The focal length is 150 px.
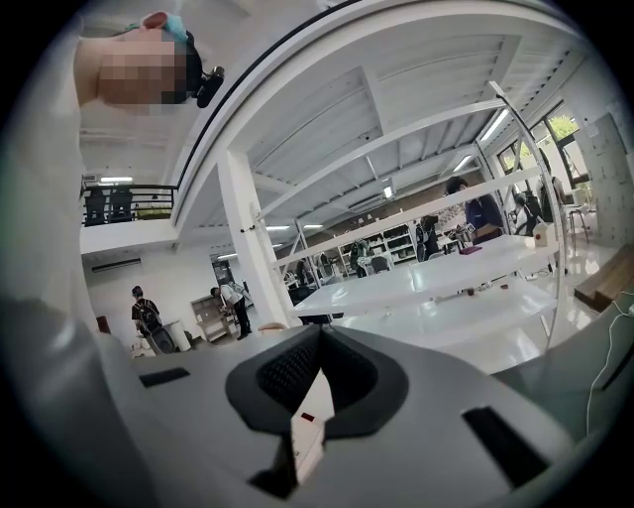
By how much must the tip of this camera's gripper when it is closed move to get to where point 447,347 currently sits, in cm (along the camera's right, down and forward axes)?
(75.8, 51.2, 53.3)

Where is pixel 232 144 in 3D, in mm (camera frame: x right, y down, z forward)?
(-839, -1028, 1124)

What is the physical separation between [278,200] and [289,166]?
156.5 cm

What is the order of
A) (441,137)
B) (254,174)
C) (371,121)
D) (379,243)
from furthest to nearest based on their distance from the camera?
(379,243) → (254,174) → (371,121) → (441,137)

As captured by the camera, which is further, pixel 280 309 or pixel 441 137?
pixel 280 309

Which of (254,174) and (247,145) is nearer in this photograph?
(247,145)

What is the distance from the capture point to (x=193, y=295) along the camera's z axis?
3.33 m

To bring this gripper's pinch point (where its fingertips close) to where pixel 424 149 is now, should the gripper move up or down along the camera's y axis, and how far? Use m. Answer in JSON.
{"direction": "up", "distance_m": 0.820}

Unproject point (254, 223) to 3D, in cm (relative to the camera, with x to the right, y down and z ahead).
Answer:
(-57.1, -24.7, 121.4)

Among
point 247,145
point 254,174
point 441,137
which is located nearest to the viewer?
point 441,137

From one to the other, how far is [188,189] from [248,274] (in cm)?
186.3

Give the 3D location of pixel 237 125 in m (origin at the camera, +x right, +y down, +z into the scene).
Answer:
(-0.762, -1.161, 1.023)

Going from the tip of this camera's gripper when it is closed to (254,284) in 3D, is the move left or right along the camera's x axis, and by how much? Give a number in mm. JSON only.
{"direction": "left", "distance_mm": 544}

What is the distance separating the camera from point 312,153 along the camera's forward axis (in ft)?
6.80

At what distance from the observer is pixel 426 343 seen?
754 millimetres

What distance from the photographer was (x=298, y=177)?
8.665ft

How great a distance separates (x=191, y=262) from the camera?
11.401 feet

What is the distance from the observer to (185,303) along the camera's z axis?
310.2 centimetres

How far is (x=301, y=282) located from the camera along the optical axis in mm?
6064

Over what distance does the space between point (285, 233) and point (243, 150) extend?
140.90 inches

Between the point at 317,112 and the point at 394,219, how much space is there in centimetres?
161.6

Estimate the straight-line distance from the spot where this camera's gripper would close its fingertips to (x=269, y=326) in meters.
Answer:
1.22

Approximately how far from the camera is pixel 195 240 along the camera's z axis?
3.24 metres

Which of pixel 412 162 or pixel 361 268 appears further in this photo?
pixel 361 268

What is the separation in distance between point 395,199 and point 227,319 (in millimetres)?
6520

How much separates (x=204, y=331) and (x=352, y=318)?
4.20 meters

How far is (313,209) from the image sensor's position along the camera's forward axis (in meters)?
1.60
